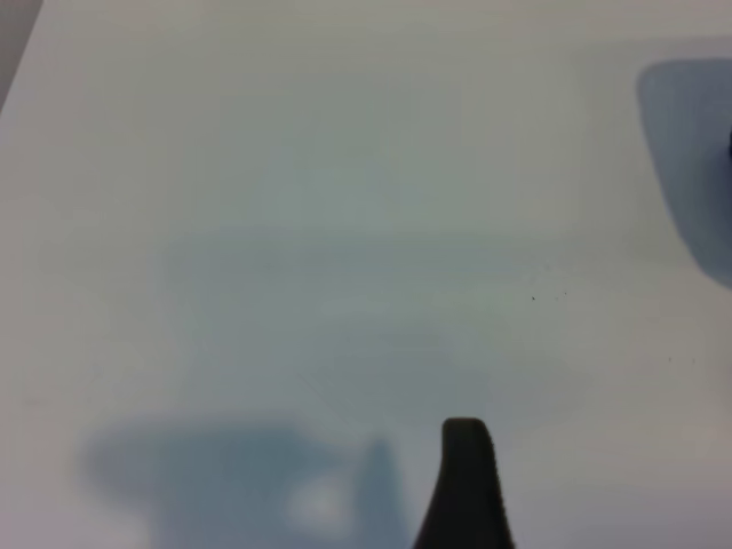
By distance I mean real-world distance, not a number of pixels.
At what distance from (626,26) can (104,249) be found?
15.01 inches

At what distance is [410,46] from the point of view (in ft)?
1.353

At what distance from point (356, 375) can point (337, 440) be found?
0.109 ft

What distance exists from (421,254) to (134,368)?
6.38 inches

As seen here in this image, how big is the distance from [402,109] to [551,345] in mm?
178

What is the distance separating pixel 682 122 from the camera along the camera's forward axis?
0.386 meters

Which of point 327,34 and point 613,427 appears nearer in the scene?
point 613,427

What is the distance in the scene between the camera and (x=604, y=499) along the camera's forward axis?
0.895ft

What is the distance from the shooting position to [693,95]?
0.398 m

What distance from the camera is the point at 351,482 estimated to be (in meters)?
0.273

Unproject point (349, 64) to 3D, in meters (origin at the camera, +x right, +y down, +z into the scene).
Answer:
(-0.016, -0.132, 0.402)

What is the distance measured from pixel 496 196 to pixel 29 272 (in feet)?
0.872

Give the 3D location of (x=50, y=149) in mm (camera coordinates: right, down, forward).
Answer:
(-195, -67, 361)

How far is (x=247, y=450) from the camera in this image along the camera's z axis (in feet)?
0.918

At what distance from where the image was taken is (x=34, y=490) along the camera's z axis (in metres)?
0.269

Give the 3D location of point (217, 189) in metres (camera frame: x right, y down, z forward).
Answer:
(-0.092, -0.041, 0.351)

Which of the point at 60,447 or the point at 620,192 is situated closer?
the point at 60,447

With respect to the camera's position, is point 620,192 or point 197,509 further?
point 620,192

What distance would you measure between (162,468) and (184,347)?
0.059 metres

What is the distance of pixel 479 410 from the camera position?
0.291 m

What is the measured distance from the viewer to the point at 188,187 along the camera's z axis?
350 mm
